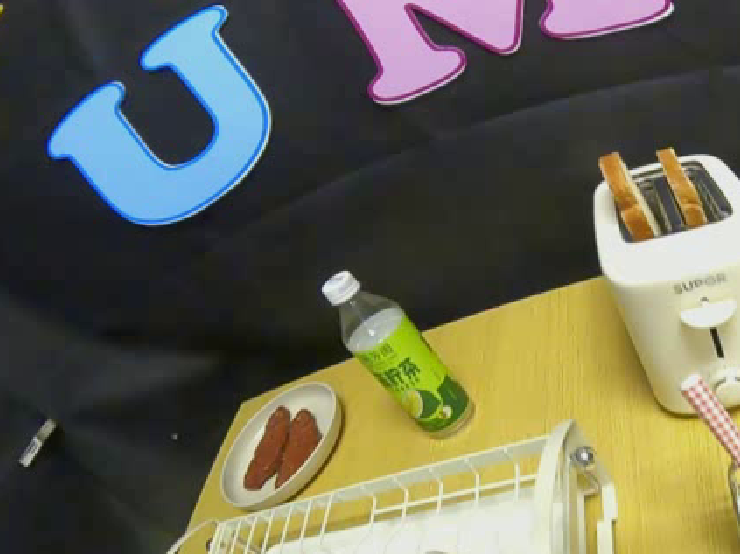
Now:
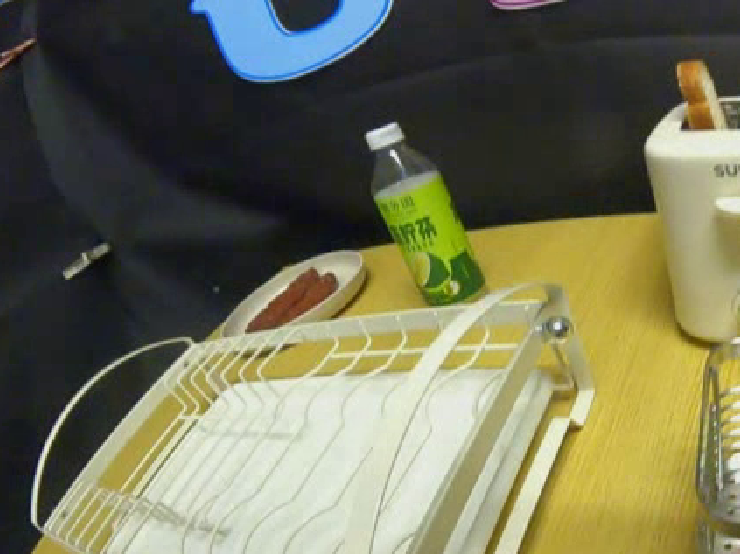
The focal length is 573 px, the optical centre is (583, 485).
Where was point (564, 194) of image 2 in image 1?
[495, 278]
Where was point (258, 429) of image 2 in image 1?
out of view
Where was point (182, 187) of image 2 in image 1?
[111, 343]
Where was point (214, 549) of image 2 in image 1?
out of view
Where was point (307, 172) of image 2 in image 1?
[235, 308]
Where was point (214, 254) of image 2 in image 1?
[161, 403]
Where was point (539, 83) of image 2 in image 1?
[438, 181]
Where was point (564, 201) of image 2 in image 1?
[491, 286]
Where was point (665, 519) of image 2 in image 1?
out of view
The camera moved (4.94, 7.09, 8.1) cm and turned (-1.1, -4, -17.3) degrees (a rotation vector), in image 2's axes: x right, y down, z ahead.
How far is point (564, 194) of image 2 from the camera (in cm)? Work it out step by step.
Match in image 1: (495, 278)
Lens distortion: too large to triangulate
Depth ≈ 62.6 cm
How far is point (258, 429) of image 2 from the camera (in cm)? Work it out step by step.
Match in image 1: out of view, so can't triangulate
Depth ≈ 44.2 cm
